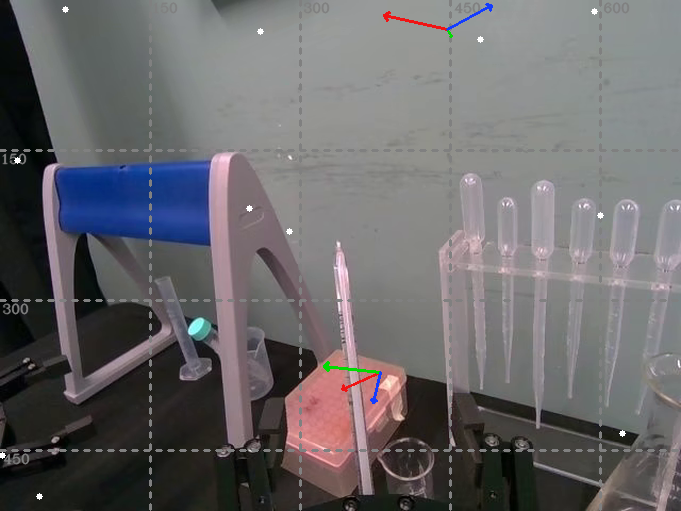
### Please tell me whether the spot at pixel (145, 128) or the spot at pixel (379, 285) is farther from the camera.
The spot at pixel (145, 128).

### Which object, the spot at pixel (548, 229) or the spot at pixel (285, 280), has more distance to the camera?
The spot at pixel (285, 280).

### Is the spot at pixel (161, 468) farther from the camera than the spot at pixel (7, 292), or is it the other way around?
The spot at pixel (7, 292).

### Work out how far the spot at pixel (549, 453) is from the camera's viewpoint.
Approximately 34.4 centimetres.

